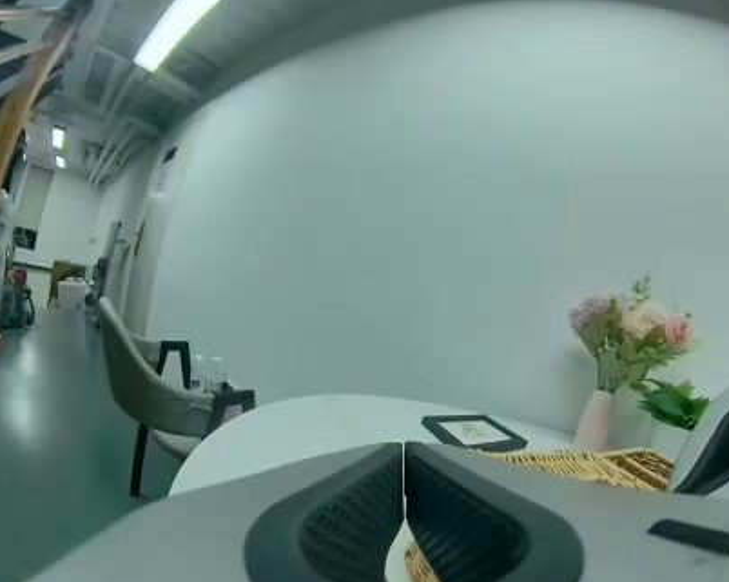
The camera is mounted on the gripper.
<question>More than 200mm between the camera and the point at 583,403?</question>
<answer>Yes</answer>
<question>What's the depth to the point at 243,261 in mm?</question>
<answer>1156mm</answer>
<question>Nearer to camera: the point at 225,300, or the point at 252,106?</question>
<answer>The point at 225,300</answer>
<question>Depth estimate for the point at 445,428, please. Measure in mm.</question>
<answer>400mm</answer>
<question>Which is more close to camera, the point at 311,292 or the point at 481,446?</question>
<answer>The point at 481,446</answer>
